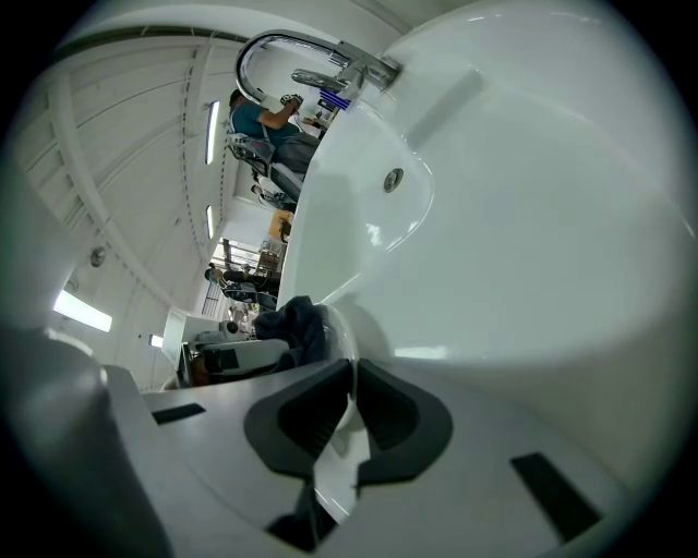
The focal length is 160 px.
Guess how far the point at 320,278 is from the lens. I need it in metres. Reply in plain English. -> From where the picture was taken, the point at 320,278 is about 0.385 m away.
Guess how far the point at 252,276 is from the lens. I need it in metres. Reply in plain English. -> From where the picture was taken, the point at 252,276 is about 2.180 m away.
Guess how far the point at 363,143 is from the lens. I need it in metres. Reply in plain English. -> From where the picture was taken, the point at 363,143 is about 0.500 m away.
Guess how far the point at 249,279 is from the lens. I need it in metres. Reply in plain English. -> From where the picture was taken, the point at 249,279 is about 2.143 m away.
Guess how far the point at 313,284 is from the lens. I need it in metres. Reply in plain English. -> From where the picture was taken, the point at 313,284 is about 0.374 m away.
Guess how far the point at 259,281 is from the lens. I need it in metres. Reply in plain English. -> From where the picture was taken, the point at 259,281 is about 2.226 m away.
